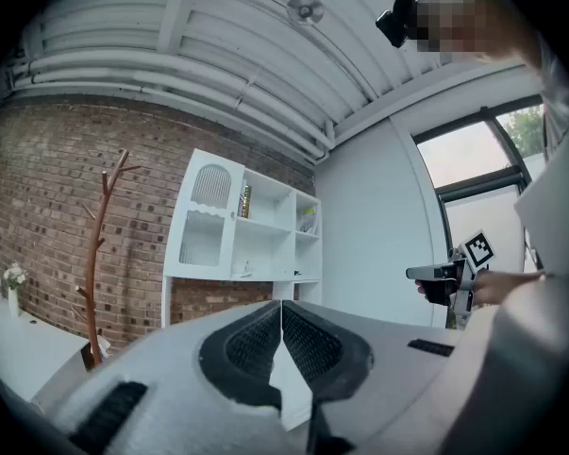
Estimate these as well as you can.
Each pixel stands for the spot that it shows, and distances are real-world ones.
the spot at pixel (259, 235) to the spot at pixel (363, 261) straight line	910 mm.
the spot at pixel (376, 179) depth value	1191 mm.
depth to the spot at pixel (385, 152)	1147 mm.
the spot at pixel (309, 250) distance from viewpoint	1153 mm.
